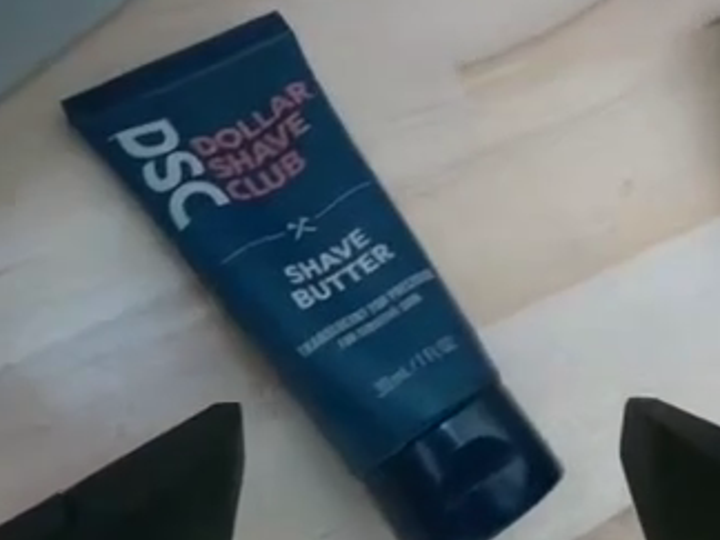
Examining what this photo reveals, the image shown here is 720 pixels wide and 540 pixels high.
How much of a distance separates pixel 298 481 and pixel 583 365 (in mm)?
63

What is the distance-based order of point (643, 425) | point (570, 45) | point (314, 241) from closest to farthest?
point (643, 425) → point (314, 241) → point (570, 45)

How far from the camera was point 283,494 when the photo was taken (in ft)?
0.41

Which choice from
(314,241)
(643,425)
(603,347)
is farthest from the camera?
(603,347)

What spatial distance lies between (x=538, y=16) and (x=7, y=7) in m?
0.11

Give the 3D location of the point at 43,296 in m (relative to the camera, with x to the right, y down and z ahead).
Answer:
(-0.055, 0.005, 0.126)

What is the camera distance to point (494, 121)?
0.521ft

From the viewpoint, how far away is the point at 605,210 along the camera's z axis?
0.16m

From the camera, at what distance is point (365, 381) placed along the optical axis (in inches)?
4.51

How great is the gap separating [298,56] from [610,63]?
0.261ft

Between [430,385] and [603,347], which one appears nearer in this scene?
[430,385]

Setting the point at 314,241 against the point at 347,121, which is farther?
the point at 347,121

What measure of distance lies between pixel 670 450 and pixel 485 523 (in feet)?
0.11

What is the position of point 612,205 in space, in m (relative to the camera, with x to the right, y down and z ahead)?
(0.056, -0.014, 0.160)

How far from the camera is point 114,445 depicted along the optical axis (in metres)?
0.12

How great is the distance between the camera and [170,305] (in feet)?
0.43

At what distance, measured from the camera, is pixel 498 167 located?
156mm

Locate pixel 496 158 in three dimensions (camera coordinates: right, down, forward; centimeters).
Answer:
(3.0, -2.4, 15.6)

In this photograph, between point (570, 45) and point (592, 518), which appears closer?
point (592, 518)

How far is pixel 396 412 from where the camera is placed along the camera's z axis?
0.11 metres

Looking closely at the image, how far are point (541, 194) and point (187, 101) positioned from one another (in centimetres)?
7.6

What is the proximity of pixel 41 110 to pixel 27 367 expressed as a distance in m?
0.05

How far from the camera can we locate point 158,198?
12.5 centimetres
